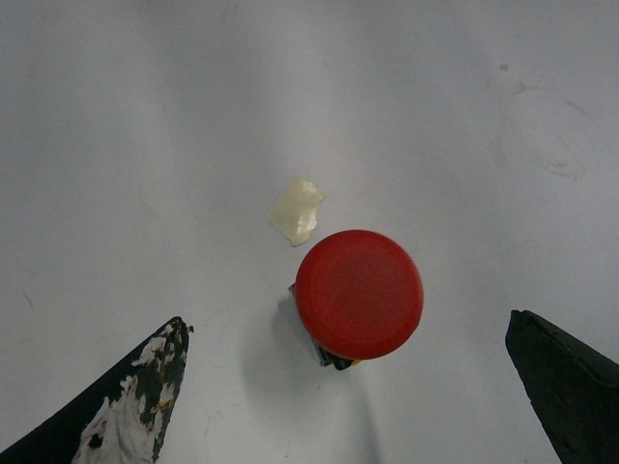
Of the white table at [144, 145] and the button at [359, 294], the one with the larger depth is the white table.
Measured from the camera, the pale yellowish scrap at [297, 211] is 8 inches away.
Looking at the point at [79, 102] and the point at [591, 35], the camera sits closer to the point at [79, 102].
Depth-wise, of the point at [565, 372] and the point at [257, 191], the nearer is the point at [565, 372].
The straight-line distance between the point at [108, 153] and the button at [359, 294] is 6 inches.
Of the point at [297, 158] and the point at [484, 56], the camera is closer to the point at [297, 158].
